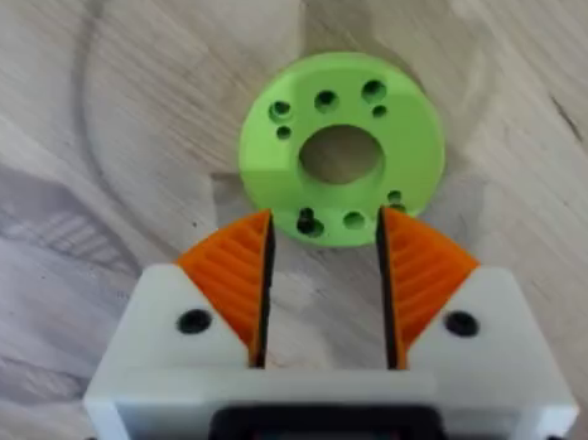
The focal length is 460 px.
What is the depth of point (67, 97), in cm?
20.4
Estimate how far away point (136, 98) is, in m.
0.20
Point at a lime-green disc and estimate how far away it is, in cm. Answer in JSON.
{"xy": [338, 88], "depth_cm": 18.2}
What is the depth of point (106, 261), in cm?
24.9
